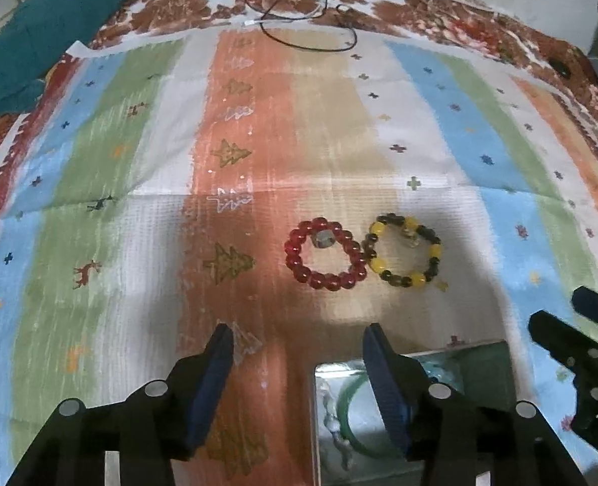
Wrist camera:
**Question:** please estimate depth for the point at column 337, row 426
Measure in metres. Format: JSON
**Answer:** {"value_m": 0.194}

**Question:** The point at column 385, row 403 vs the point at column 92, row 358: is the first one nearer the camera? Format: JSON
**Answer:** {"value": true}

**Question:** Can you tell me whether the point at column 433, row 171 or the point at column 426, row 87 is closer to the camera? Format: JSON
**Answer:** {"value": "point at column 433, row 171"}

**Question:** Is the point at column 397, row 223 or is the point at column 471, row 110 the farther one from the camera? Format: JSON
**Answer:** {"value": "point at column 471, row 110"}

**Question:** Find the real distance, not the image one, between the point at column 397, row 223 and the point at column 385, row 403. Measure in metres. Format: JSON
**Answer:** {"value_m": 0.232}

